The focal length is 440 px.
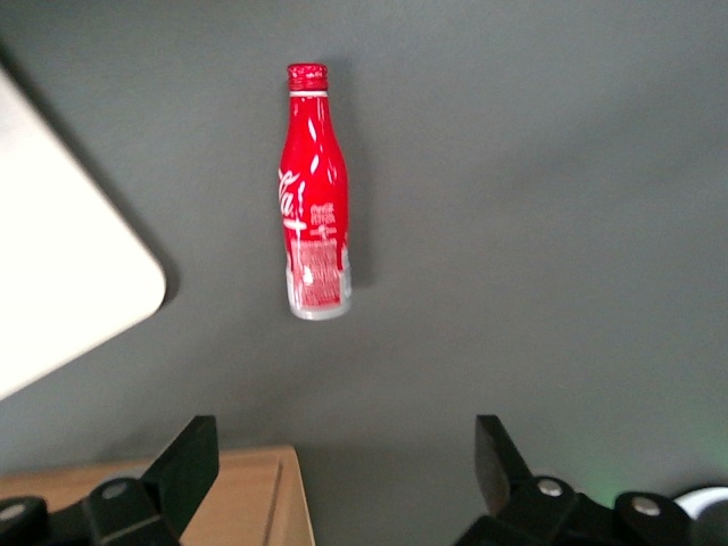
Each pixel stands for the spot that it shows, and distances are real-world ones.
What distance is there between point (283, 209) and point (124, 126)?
0.139 meters

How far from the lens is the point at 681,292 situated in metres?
0.407

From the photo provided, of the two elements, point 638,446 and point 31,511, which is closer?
point 31,511

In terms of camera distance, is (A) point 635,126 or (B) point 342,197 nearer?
(B) point 342,197

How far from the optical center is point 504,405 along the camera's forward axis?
44.1 cm

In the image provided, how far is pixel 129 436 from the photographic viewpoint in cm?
42.3

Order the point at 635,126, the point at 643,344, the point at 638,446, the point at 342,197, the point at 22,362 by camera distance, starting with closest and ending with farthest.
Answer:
1. the point at 342,197
2. the point at 635,126
3. the point at 22,362
4. the point at 643,344
5. the point at 638,446

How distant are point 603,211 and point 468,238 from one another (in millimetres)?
119

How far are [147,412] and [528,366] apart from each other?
1.213ft

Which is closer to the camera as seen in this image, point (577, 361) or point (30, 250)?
point (30, 250)

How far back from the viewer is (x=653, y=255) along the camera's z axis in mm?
391

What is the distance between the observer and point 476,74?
1.070 ft

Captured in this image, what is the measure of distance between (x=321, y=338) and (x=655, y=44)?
35.5 centimetres

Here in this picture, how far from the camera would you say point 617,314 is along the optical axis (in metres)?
0.411

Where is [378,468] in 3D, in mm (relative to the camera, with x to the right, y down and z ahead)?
(10, 204, 459)

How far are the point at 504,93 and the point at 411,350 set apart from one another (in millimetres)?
233

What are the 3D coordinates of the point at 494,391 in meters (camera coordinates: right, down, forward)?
(0.124, 0.117, 0.434)

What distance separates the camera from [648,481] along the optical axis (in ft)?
1.623

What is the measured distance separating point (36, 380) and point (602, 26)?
0.556 m

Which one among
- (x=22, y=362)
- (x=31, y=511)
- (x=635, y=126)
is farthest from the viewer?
(x=22, y=362)

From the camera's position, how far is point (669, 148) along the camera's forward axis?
1.170 ft

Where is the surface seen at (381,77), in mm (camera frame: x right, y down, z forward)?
(9, -146, 325)

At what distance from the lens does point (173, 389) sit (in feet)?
1.343
